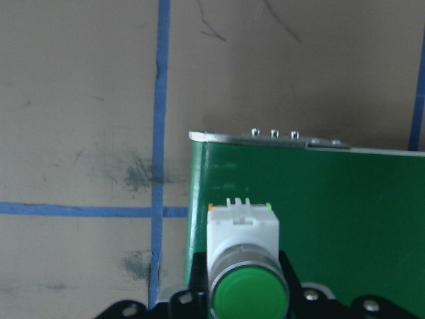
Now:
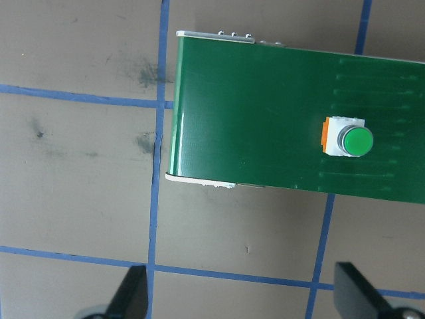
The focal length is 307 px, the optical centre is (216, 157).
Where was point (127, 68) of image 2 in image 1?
[107, 166]
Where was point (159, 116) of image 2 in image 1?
[156, 228]
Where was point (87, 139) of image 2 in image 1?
[49, 267]
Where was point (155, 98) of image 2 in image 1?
[149, 205]
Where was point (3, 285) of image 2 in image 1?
out of view
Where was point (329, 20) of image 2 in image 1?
[377, 97]
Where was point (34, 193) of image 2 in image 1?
out of view
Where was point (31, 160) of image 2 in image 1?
out of view
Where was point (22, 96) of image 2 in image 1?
out of view
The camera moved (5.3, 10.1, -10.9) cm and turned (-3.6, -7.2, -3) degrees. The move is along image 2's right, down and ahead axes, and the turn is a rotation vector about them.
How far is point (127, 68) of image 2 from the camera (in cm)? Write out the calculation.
In image 1: (107, 166)
Lens distortion: small
Corrected for the turn = (107, 166) rotated by (3.6, 7.2, 3) degrees = (149, 142)
Shift in y = 142 - 68 = 74 px
Pixels from centre = 142 - 157 = -15 px
Depth = (focal length * move down - pixels from centre * move ahead) / shift = (307 * 10.1 - (-15) * (-10.9)) / 74 = (3100.7 - 163.5) / 74 = 2937.2 / 74 = 39.7 cm
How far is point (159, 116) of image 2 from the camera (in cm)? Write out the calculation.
In image 1: (156, 228)
Lens distortion: small
Corrected for the turn = (156, 228) rotated by (3.6, 7.2, 3) degrees = (193, 205)
Shift in y = 205 - 116 = 89 px
Pixels from centre = 205 - 157 = 48 px
Depth = (focal length * move down - pixels from centre * move ahead) / shift = (307 * 10.1 - 48 * (-10.9)) / 89 = (3100.7 - (-523.2)) / 89 = 3623.9 / 89 = 40.7 cm
